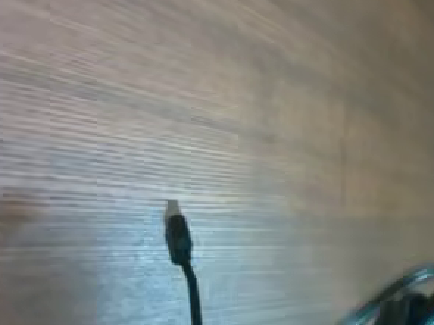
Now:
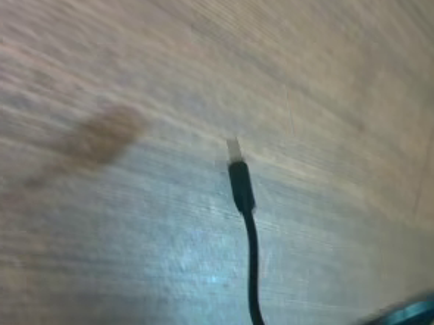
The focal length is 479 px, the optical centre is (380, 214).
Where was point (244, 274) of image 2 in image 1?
[187, 306]
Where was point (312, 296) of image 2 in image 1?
[259, 307]
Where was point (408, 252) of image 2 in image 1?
[345, 241]
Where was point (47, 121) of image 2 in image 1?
out of view
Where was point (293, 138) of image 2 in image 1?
[205, 169]
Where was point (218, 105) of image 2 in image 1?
[122, 159]
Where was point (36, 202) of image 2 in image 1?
out of view
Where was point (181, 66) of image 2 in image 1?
[76, 134]
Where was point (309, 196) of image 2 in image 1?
[234, 218]
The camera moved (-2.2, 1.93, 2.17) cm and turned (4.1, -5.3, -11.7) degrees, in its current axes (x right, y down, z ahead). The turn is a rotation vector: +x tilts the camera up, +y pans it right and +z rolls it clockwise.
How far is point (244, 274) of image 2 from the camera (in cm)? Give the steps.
Same point in image 1: (187, 306)
Lens distortion: small
Without the rotation = (187, 306) rotated by (-4.1, 5.3, 11.7) degrees = (217, 302)
Disparity in y = 302 - 274 = 28 px
Pixels from centre = 302 - 214 = 88 px
Depth = (focal length * move down - pixels from centre * move ahead) / disparity = (479 * 1.93 - 88 * 2.17) / 28 = (924.47 - 190.96) / 28 = 733.51 / 28 = 26.2 cm
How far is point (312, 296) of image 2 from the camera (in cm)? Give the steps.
Same point in image 1: (259, 307)
Lens distortion: small
Without the rotation = (259, 307) rotated by (-4.1, 5.3, 11.7) degrees = (284, 319)
Disparity in x = 284 - 312 = -28 px
Pixels from centre = 284 - 380 = -96 px
Depth = (focal length * move right - pixels from centre * move ahead) / disparity = (479 * (-2.2) - (-96) * 2.17) / (-28) = (-1053.8 - (-208.32)) / (-28) = -845.48 / (-28) = 30.2 cm
